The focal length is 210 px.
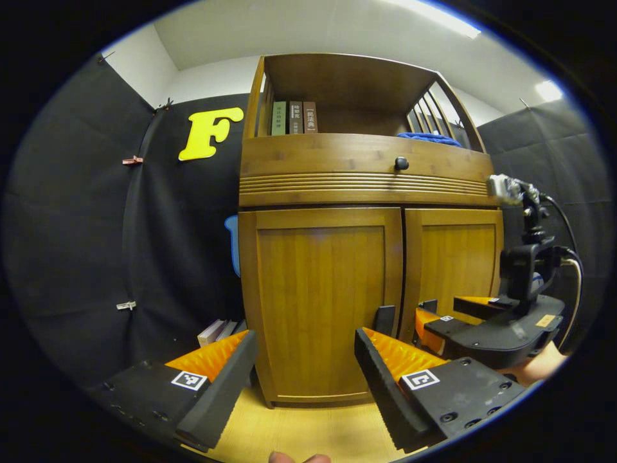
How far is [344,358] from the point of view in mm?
332

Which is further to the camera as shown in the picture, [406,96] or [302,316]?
[406,96]

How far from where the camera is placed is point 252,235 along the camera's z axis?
12.90 inches

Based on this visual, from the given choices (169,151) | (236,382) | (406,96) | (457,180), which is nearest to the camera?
(236,382)

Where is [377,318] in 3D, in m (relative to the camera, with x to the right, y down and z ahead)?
(0.115, 0.162, 0.298)

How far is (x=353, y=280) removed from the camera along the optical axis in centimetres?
33.4

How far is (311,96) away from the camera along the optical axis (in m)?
0.634

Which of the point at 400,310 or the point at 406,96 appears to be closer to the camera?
the point at 400,310

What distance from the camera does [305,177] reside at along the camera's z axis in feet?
1.082

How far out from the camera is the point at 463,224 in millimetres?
318

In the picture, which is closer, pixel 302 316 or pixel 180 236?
pixel 302 316

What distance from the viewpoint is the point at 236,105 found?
785mm

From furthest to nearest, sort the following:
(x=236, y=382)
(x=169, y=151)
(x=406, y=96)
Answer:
(x=169, y=151) > (x=406, y=96) > (x=236, y=382)

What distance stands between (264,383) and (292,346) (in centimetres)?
15.3

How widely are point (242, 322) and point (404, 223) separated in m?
0.588

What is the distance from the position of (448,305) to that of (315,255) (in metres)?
0.298

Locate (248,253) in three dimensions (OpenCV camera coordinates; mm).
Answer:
(-99, 41, 326)

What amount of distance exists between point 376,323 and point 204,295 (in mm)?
720

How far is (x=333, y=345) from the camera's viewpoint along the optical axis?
13.06 inches

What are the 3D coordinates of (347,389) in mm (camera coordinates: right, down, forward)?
(93, 413, 335)

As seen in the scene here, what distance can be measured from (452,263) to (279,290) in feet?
1.081

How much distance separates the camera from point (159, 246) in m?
0.717

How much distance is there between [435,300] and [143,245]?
1.038 meters
